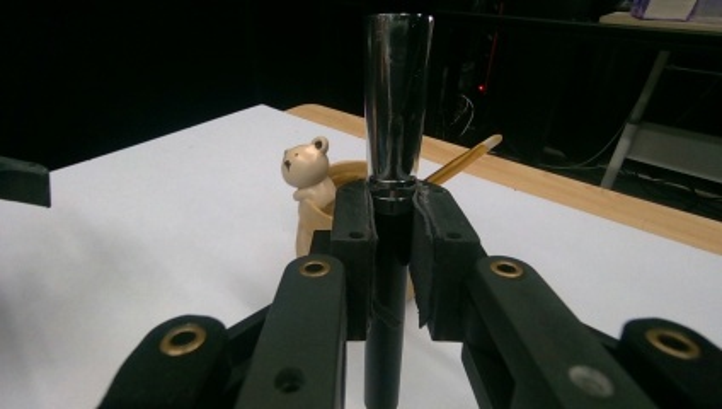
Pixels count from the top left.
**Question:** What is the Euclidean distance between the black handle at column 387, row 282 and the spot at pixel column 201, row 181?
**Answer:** About 33.1 cm.

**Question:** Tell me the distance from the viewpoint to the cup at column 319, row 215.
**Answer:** Roughly 19.7 cm.

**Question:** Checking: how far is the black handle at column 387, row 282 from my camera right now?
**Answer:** I'd estimate 9.8 cm.

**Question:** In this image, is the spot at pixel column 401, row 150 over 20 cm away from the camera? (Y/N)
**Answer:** N

